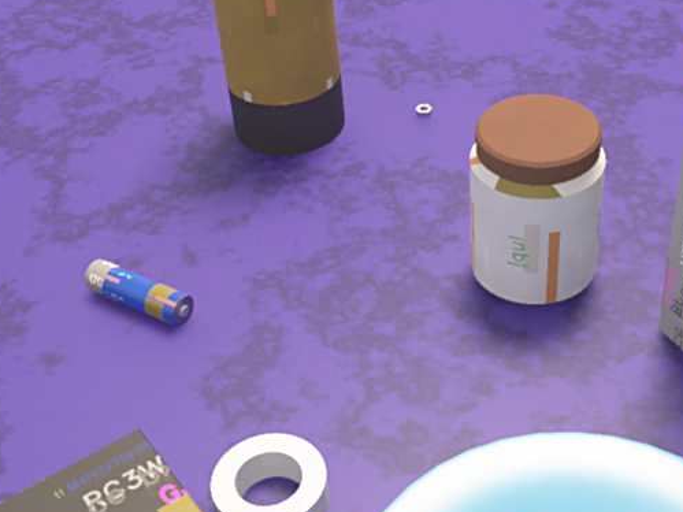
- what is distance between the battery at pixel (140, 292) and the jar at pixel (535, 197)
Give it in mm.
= 226
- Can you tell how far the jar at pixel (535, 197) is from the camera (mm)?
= 569
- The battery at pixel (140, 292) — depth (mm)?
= 635
